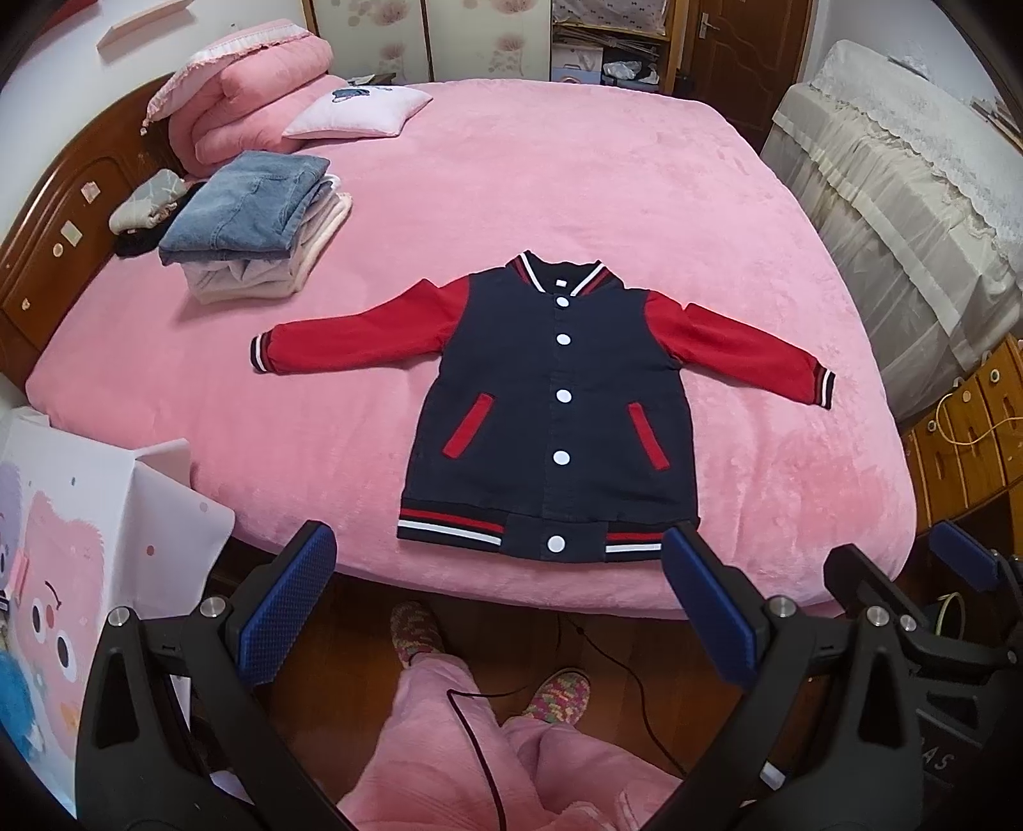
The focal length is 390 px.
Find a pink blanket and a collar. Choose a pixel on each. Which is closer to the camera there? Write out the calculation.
Pink blanket: pixel (640, 183), depth ~ 83.5 cm
Collar: pixel (552, 278), depth ~ 63.5 cm
Depths: 63.5 < 83.5
Closer: collar
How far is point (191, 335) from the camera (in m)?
0.617
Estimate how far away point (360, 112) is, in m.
1.093
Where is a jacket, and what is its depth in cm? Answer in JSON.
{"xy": [552, 445], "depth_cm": 48.9}
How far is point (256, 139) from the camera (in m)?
1.065
